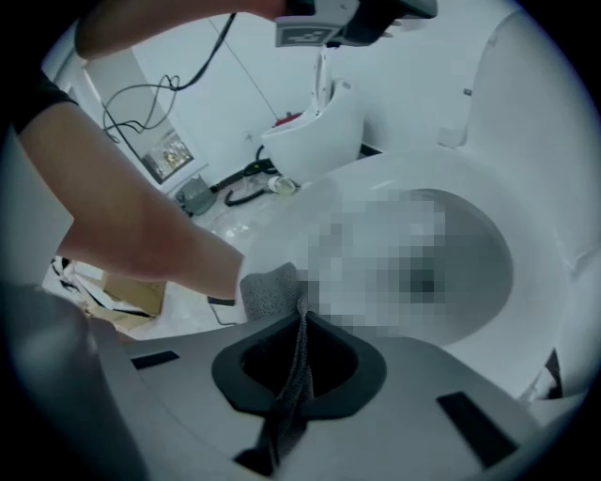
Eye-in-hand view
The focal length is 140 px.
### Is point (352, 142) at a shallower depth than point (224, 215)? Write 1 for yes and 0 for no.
1

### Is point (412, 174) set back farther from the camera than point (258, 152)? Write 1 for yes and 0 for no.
0

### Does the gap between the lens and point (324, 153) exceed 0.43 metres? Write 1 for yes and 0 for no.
1

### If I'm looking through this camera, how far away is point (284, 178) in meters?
Around 0.929 metres.

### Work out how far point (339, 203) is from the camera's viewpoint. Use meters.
Around 0.210 metres.

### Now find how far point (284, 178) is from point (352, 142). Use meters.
Around 0.500 metres.

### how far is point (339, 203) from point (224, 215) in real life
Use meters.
Around 1.126 metres.

